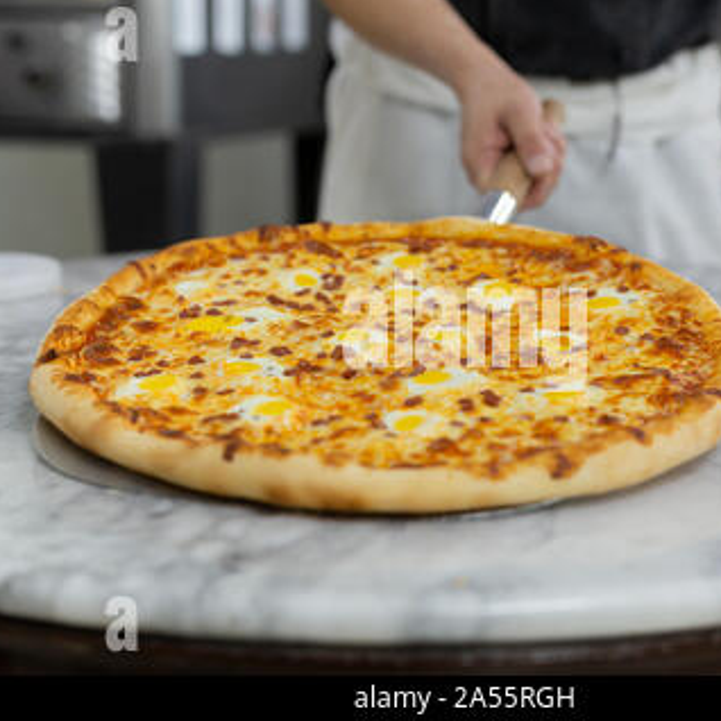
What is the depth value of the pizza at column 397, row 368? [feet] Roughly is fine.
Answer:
4
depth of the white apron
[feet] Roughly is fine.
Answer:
6
